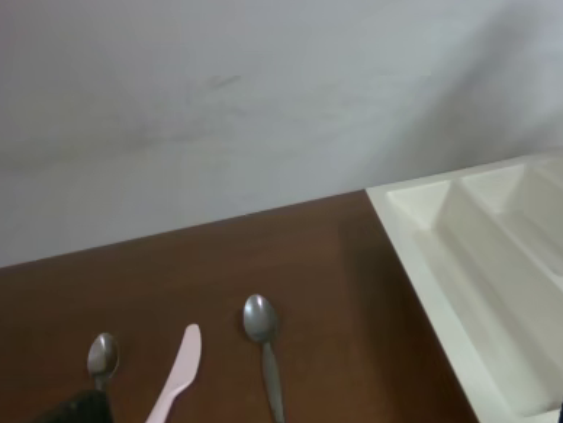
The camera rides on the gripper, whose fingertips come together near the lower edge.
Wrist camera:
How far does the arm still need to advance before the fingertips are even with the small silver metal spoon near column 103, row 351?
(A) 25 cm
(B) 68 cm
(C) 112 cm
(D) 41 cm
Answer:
(A) 25 cm
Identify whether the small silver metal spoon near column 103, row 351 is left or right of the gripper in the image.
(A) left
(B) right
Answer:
(A) left
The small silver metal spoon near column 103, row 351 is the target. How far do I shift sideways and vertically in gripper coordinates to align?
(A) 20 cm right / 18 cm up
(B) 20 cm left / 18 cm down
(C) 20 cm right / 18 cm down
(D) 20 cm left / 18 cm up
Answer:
(B) 20 cm left / 18 cm down
